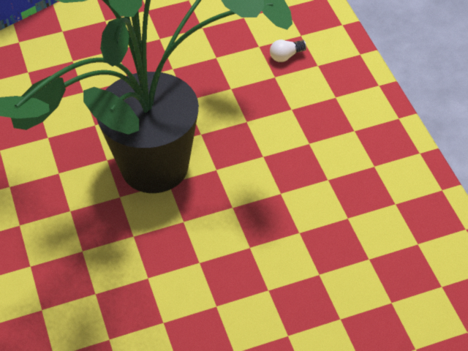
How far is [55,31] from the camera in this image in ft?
3.47

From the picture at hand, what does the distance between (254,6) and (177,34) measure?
0.859ft

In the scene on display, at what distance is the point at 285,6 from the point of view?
2.644ft

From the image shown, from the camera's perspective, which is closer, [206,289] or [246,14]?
[246,14]

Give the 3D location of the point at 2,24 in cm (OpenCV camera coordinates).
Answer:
(-24.4, -15.9, 105.8)

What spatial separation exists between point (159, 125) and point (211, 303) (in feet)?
0.52

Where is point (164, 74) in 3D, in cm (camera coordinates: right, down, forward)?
(-6.2, -9.1, 90.3)

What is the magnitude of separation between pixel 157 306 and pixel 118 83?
0.20 m

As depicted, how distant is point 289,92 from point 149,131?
0.19 m

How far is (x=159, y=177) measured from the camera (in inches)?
35.34

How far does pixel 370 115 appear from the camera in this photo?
977 mm

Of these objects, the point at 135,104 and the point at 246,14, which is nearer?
the point at 246,14

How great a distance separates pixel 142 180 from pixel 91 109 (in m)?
0.12

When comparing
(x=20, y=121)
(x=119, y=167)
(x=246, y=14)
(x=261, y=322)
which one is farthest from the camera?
(x=119, y=167)

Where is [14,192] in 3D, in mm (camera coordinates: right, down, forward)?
(-202, 16, 927)

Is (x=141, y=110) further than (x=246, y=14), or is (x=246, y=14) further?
(x=141, y=110)

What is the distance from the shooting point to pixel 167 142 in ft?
2.80

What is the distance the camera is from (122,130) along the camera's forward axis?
811mm

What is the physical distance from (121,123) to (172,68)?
223 millimetres

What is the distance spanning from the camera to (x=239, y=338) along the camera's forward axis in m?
0.83

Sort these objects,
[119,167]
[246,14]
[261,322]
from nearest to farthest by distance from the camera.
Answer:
[246,14] → [261,322] → [119,167]

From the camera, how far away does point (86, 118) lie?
3.222ft

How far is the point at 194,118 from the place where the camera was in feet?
2.85
